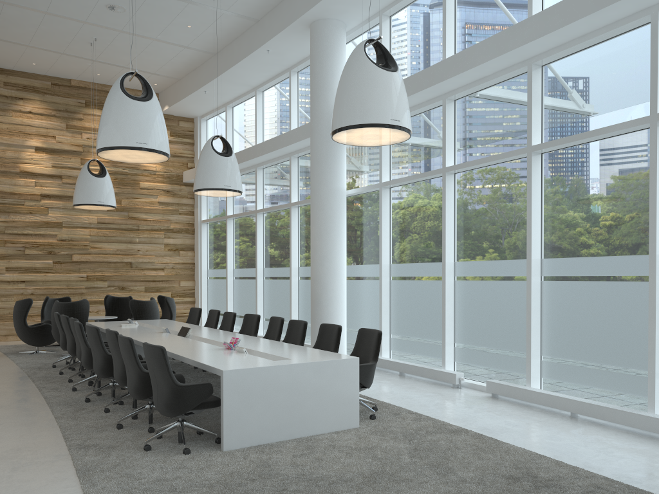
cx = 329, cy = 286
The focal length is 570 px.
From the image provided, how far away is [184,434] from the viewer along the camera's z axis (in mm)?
5647

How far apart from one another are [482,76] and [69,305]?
329 inches

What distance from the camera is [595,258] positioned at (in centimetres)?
650

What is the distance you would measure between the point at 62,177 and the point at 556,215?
491 inches

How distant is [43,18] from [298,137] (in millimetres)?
5536

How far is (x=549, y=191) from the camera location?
7063 millimetres

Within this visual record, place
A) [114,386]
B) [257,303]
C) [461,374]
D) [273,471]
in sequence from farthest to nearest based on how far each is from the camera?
[257,303] → [461,374] → [114,386] → [273,471]

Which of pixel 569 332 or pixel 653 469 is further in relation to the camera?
pixel 569 332

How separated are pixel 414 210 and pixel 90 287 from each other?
9.67 metres

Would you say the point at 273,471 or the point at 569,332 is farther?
the point at 569,332

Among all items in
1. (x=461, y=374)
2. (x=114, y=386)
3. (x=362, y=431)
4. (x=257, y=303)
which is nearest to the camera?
(x=362, y=431)

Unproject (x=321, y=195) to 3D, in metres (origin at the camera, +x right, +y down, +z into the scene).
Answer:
(-0.14, -1.63, 10.17)

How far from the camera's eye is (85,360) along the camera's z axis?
7.71m

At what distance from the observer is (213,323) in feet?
34.3

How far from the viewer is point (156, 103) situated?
7051 mm

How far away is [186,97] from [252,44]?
3535mm

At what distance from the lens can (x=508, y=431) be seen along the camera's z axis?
228 inches

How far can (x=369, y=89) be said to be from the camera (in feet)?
19.0

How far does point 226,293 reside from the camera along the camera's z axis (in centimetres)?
1547

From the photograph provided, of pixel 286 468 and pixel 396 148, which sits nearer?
pixel 286 468

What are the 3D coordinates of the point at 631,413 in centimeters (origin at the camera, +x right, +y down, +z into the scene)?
(303, 128, 573)

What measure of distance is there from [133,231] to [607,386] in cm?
1277

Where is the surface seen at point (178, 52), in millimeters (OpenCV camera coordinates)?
(-3436, -5333, 12995)
